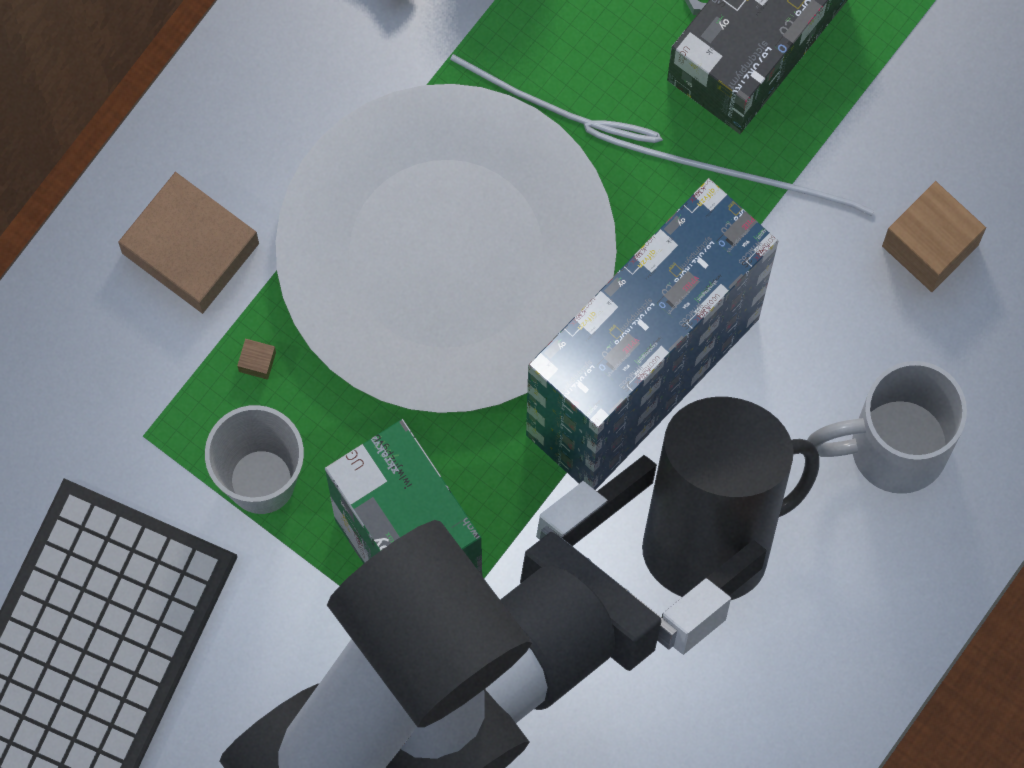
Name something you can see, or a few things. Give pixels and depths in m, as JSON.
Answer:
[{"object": "mug", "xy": [720, 490], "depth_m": 2.630}, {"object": "box", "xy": [649, 336], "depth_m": 2.598}]

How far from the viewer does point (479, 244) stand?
9.254 feet

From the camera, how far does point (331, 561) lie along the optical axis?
2.77 m

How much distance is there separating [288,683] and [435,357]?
24.6 cm

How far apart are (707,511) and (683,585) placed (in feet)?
0.27

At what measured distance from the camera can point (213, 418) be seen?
2795 mm

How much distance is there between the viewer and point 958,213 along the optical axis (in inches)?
109.55

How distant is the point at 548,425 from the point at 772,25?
0.32 metres

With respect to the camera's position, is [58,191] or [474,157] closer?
[474,157]

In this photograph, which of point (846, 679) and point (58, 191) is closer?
point (846, 679)

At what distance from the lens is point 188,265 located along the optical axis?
2.79 meters

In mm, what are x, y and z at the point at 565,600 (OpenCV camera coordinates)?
(34, 137, 2583)

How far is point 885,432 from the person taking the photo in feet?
9.16

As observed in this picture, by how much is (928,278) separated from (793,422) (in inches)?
5.34

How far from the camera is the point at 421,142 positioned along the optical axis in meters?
2.83

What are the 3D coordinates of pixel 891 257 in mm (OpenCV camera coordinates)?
(263, -88, 2824)

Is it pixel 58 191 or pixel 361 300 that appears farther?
pixel 58 191

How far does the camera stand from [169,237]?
2792mm
